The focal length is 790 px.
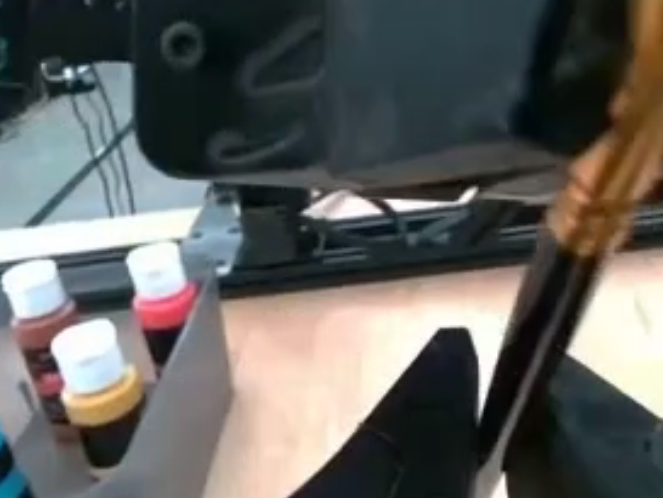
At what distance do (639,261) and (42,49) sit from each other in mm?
480

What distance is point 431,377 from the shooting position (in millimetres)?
88

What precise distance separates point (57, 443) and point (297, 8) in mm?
422

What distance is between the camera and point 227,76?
99 mm

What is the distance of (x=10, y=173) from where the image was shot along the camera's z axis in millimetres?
3676

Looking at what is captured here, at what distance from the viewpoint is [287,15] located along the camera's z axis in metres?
0.096

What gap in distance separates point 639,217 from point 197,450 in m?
0.345

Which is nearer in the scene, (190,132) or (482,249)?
(190,132)

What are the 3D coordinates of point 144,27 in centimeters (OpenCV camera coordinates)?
(-2.3, -2.7, 9.8)

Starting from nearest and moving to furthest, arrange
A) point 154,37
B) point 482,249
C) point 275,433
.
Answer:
point 154,37 < point 275,433 < point 482,249

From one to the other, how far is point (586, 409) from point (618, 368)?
0.382 m

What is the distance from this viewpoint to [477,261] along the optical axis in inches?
21.83

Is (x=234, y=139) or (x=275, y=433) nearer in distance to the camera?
(x=234, y=139)

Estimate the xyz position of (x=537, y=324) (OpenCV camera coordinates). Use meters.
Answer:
(0.019, 0.007, 0.072)

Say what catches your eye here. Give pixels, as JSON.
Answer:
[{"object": "thin paintbrush", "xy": [632, 137]}]

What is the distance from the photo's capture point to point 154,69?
0.099 meters

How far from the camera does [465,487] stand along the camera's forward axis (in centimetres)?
6.5

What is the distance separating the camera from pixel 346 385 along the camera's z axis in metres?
0.469
